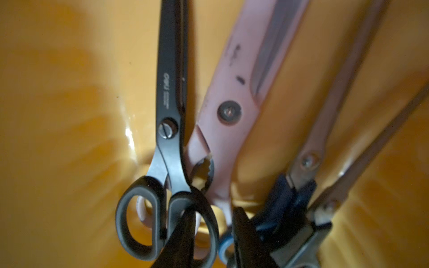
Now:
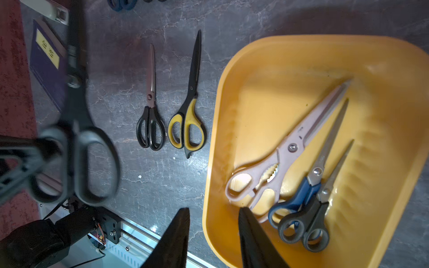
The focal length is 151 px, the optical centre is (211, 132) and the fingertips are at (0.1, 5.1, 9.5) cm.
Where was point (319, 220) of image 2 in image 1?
[307, 253]
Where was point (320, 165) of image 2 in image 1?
[317, 148]
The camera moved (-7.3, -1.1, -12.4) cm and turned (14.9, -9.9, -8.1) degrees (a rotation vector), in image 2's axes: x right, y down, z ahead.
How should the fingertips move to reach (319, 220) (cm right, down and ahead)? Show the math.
Match in image 1: (307, 253)
Lens distortion: small
Corrected for the turn = (307, 253) rotated by (-14.9, 9.9, 8.1) degrees = (363, 394)
Disparity in y = 394 - 220 = 174 px
Pixels from centre = 394 - 132 = 262 px
Depth = (focal length × move down - pixels from centre × move ahead) / disparity = (151 × (-1.1) - 262 × (-12.4)) / 174 = (-166.1 - (-3248.8)) / 174 = 3082.7 / 174 = 17.7 cm
Right of the camera ≈ 12.7 cm
Down from the camera ≈ 9.7 cm
Offset = (right, down, depth) - fingertips = (12.7, 9.7, 17.7) - (0.1, 5.1, 9.5) = (12.6, 4.6, 8.2) cm
Between the fingers? no
